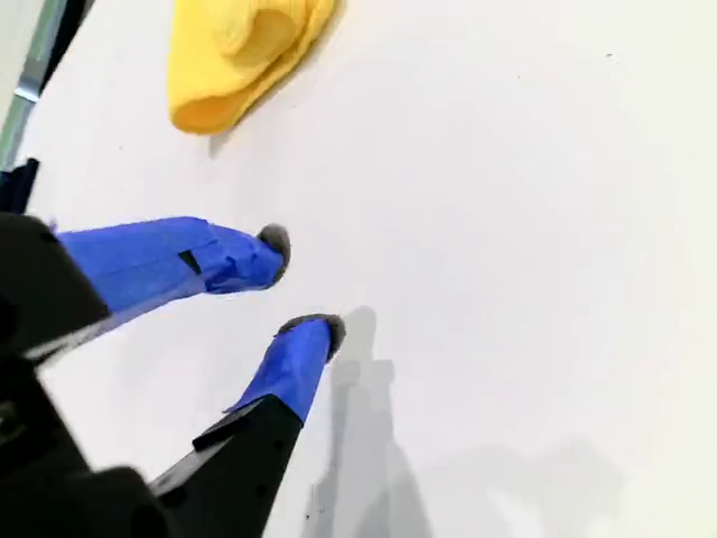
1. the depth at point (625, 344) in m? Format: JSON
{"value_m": 0.114}
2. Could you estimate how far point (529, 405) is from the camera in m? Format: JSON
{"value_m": 0.125}
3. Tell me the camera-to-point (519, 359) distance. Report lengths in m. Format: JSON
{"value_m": 0.129}
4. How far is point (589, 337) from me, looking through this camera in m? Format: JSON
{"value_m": 0.119}
